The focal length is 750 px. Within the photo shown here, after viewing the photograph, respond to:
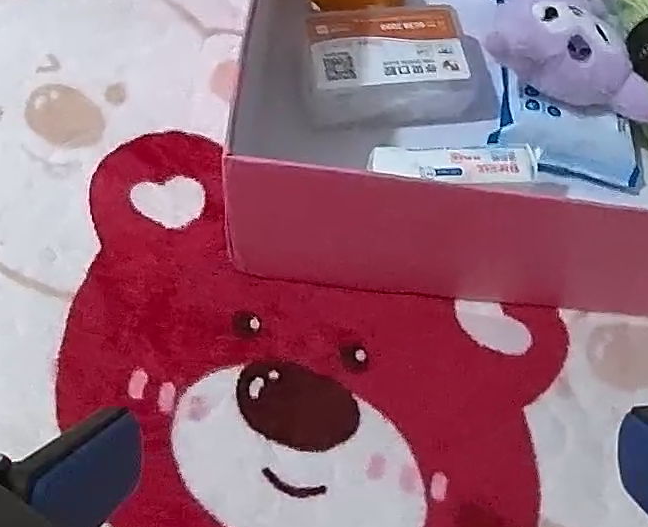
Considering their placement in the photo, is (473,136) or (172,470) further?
(473,136)

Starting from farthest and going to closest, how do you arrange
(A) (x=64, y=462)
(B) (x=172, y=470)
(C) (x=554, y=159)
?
(C) (x=554, y=159) → (B) (x=172, y=470) → (A) (x=64, y=462)

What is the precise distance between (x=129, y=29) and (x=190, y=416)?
0.726ft

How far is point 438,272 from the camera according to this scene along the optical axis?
32.7 cm

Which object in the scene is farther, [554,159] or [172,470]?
[554,159]

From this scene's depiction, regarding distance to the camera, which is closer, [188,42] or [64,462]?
[64,462]

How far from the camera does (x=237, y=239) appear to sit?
0.312 meters

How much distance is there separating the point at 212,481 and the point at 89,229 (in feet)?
0.448

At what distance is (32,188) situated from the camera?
1.190 feet

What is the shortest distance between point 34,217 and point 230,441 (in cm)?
15.0

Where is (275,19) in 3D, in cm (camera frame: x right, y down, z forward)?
(-2.7, -13.2, 39.1)

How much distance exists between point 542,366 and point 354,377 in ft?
0.297

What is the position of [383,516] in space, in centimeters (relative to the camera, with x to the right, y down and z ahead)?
(2.4, 10.9, 30.7)

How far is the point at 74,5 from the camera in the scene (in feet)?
1.327

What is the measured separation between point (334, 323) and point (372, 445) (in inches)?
2.33

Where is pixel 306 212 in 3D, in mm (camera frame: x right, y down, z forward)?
(-7, -19, 284)

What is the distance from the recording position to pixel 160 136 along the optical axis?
1.241ft

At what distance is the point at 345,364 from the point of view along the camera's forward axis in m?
0.335

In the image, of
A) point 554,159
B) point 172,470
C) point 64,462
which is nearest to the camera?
point 64,462

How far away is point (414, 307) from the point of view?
0.350 metres

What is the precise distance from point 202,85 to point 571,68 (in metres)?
0.193

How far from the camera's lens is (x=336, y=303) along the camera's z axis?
348 millimetres

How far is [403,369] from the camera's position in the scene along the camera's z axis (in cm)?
33.7
